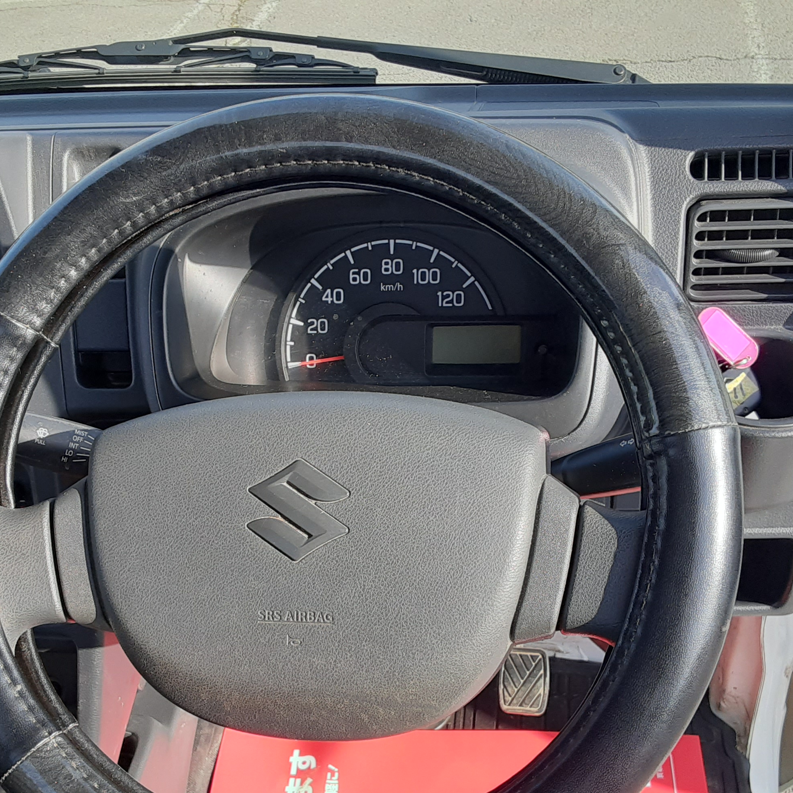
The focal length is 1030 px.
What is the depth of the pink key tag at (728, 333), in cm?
60.5
